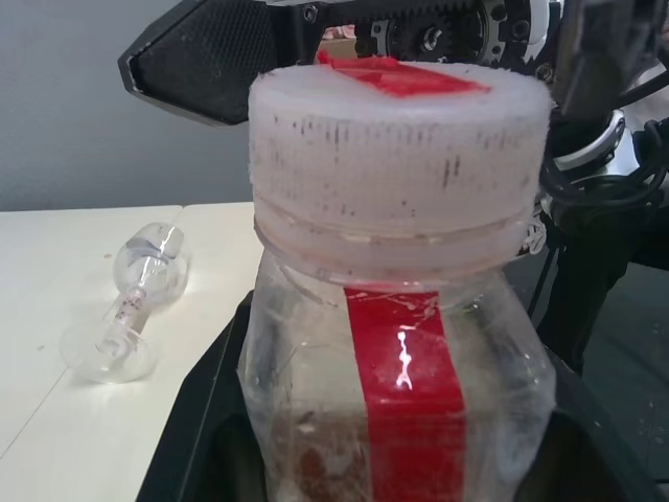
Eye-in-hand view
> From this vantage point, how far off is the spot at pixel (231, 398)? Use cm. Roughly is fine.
6 cm from the camera.
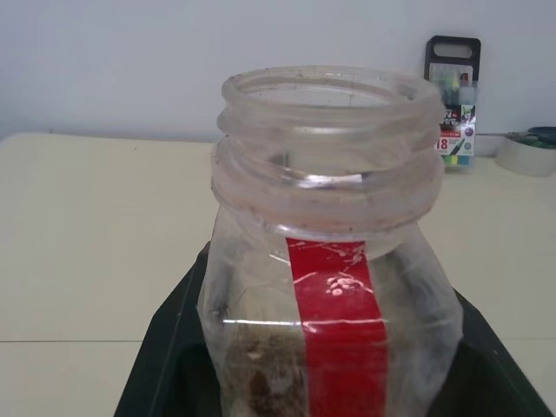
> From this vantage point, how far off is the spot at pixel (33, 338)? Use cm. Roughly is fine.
23 cm from the camera.
